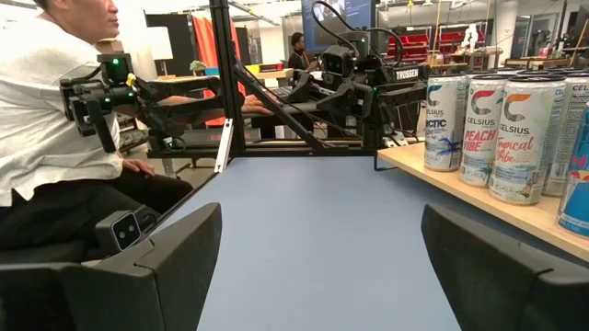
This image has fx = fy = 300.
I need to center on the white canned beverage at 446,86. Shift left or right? Right.
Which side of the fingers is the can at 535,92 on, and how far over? 254 millimeters to the right.
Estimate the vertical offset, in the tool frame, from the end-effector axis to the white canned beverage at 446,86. 10 millimeters up.
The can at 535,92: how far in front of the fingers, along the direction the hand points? Around 245 millimeters.
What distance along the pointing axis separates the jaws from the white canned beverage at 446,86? Around 390 millimeters.
